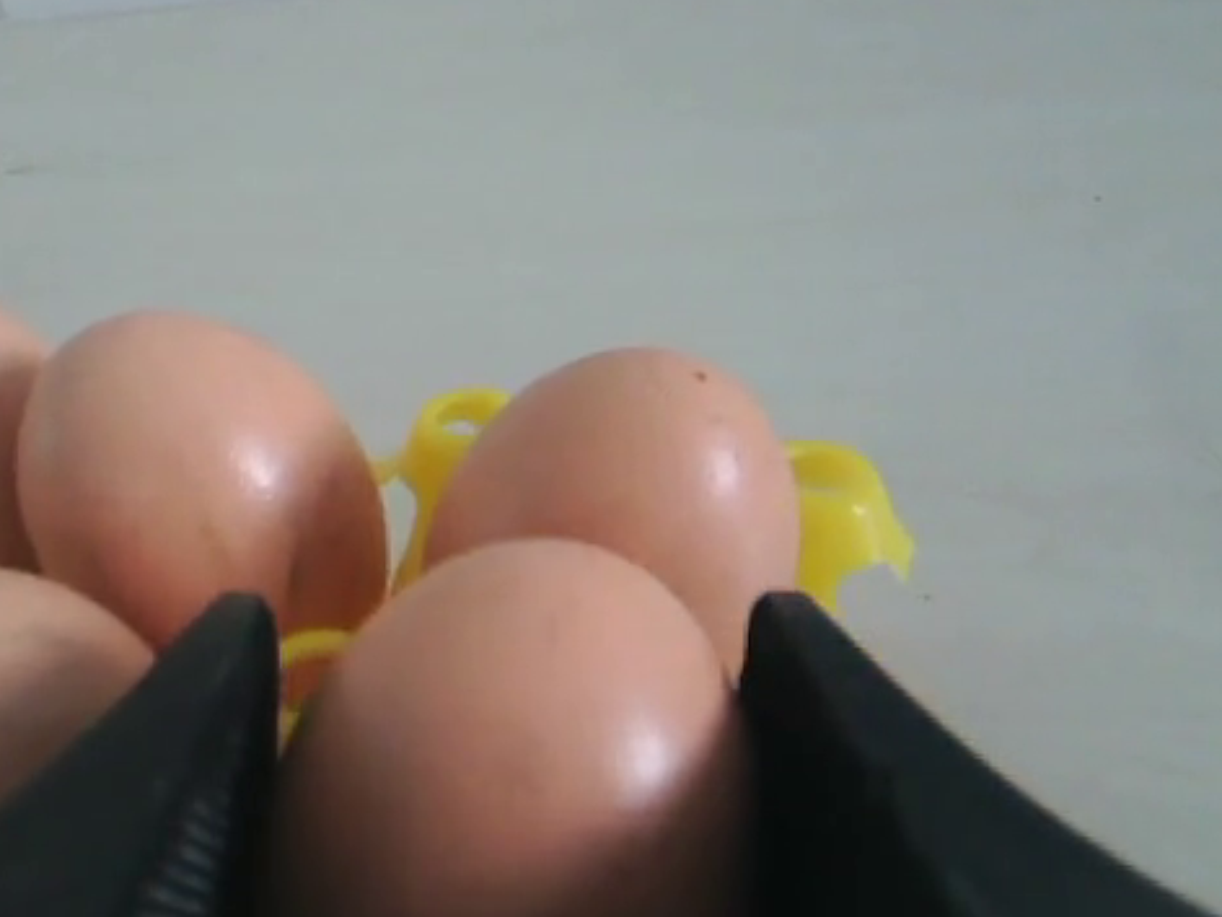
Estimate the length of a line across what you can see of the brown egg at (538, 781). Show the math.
True span: about 3.6 cm
Edges: (280, 781), (749, 781)
Span in pixels = 749 - 280 = 469 px
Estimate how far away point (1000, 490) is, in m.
0.21
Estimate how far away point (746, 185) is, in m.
0.29
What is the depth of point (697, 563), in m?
0.13
